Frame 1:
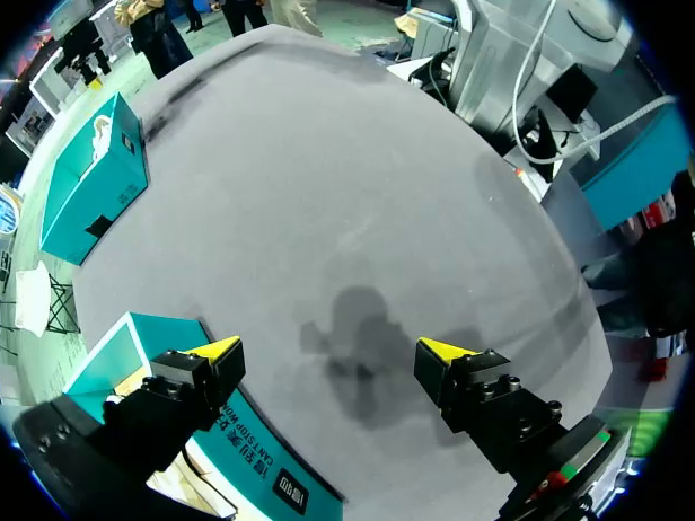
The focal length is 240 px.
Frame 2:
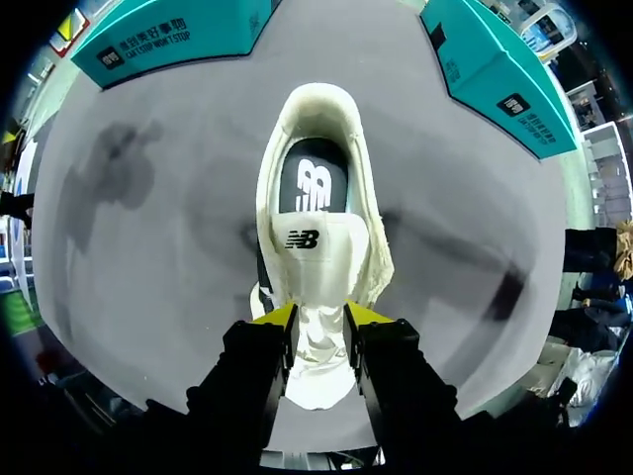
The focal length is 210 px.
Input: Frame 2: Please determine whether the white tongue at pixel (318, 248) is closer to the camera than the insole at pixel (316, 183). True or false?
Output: true
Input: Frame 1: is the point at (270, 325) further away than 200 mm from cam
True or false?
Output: true
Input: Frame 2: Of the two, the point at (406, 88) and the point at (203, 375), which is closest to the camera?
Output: The point at (203, 375) is nearer the lens.
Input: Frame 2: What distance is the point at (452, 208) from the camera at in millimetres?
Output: It's 238 mm away.
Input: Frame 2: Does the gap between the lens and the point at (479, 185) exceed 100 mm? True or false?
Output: true
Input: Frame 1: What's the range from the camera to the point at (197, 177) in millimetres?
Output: About 357 mm from the camera.
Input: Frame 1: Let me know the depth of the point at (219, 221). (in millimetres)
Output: 335 mm, roughly.
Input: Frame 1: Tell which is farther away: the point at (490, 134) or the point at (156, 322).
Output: It's the point at (490, 134).
